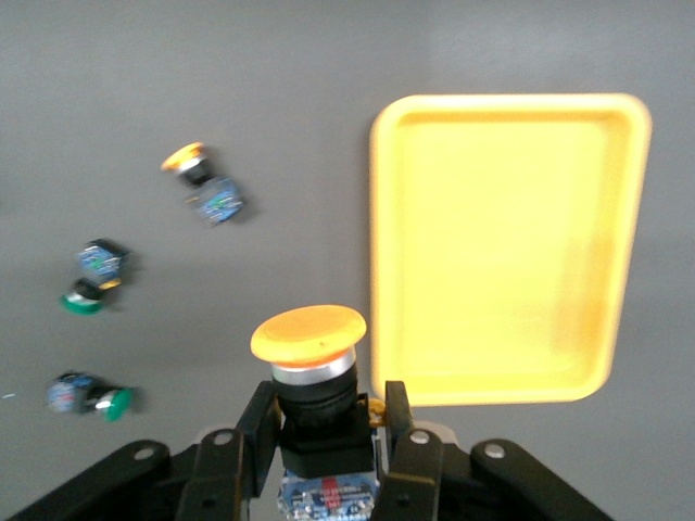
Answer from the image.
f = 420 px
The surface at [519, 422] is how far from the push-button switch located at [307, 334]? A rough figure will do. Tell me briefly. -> About 49cm apart.
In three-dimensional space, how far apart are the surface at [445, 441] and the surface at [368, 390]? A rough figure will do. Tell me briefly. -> ~40cm
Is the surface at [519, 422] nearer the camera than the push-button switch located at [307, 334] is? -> No.
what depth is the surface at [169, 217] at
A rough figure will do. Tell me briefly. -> The camera is 45cm from the surface at [169, 217].
